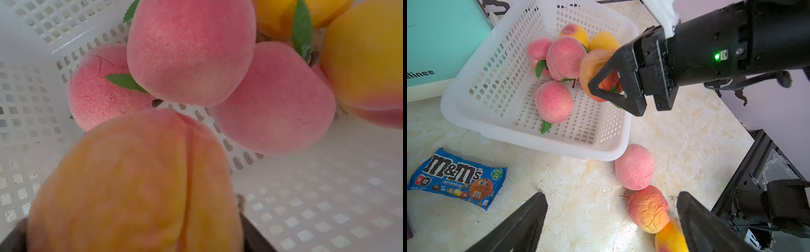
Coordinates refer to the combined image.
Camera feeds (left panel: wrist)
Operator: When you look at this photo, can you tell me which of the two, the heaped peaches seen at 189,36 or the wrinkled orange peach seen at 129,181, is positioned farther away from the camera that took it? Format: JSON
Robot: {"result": "heaped peaches"}
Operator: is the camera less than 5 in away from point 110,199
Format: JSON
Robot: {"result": true}
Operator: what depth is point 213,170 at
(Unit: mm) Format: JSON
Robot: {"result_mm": 87}
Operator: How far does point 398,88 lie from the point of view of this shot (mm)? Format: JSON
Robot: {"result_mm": 190}
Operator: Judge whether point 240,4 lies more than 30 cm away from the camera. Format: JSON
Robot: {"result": false}
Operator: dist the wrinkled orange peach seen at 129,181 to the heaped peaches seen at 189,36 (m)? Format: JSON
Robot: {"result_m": 0.083}
